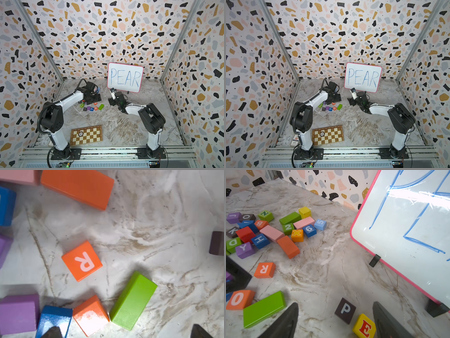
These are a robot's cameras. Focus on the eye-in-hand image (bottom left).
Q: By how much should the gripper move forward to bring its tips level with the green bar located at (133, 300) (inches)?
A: The green bar located at (133, 300) is 2.5 in ahead.
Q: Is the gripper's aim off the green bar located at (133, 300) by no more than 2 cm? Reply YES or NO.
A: NO
